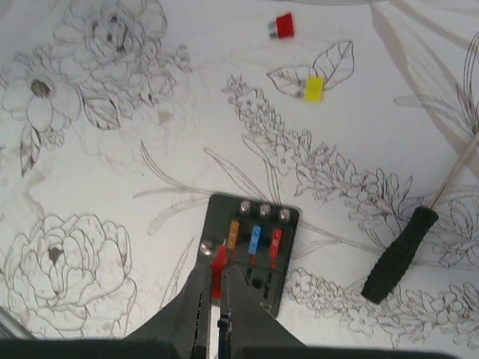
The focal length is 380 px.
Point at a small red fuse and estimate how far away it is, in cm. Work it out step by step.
Location: (281, 29)
Opposite edges: (268, 28), (292, 24)
Size in pixels = √((292 − 268)² + (28 − 24)²) = 24 px
Physical size ≈ 1.9 cm
Depth = focal length × physical size ÷ size in pixels = 380 × 1.9 ÷ 24 = 30.1 cm
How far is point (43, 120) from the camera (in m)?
0.342
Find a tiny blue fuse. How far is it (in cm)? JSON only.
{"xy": [256, 231], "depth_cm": 25.9}
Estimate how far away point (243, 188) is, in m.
0.293
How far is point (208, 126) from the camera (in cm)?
30.3
